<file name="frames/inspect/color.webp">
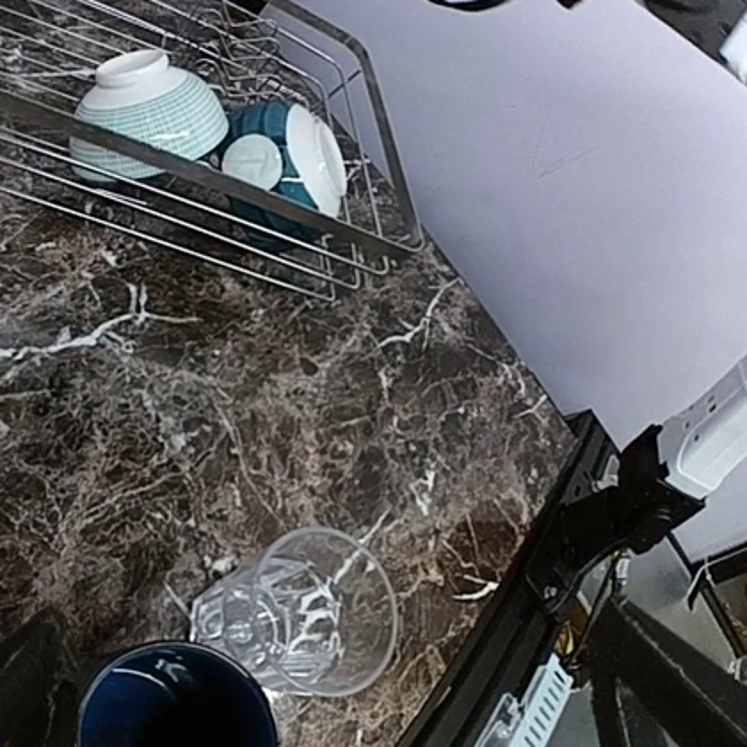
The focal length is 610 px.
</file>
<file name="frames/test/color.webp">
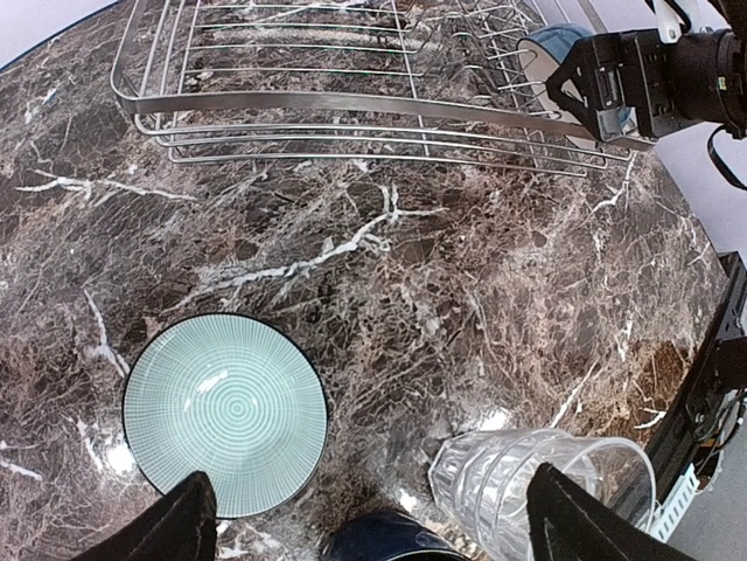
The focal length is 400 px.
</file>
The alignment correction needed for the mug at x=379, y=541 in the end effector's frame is 0.6 centimetres right and 12.0 centimetres down.
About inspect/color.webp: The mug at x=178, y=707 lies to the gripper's left.
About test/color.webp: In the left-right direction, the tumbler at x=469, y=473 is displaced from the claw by 5.8 centimetres right.
